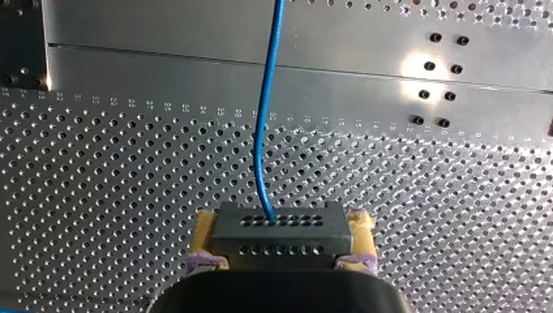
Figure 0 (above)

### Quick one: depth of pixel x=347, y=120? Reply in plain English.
It's 45.6 centimeters away.

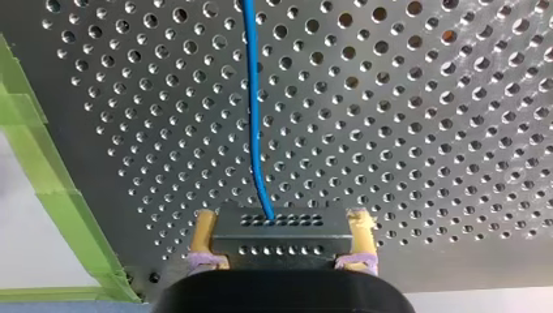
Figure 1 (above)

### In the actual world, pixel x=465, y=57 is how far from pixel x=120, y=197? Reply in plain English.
Estimated: 28.3 centimeters.

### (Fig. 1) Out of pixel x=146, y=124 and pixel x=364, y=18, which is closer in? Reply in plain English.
Pixel x=364, y=18, I think.

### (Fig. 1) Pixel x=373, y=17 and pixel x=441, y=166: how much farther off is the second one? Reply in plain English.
Approximately 5.3 centimeters.

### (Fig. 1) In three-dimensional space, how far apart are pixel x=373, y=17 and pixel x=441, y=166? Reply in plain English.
I get 12.1 centimeters.

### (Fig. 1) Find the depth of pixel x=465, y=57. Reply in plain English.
The depth is 24.3 centimeters.

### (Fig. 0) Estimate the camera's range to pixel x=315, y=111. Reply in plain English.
It's about 45.3 centimeters away.

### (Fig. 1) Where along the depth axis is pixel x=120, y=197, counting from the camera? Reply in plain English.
It's about 33.8 centimeters away.

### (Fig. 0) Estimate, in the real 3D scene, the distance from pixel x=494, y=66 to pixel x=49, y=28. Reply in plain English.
Estimated: 48.7 centimeters.

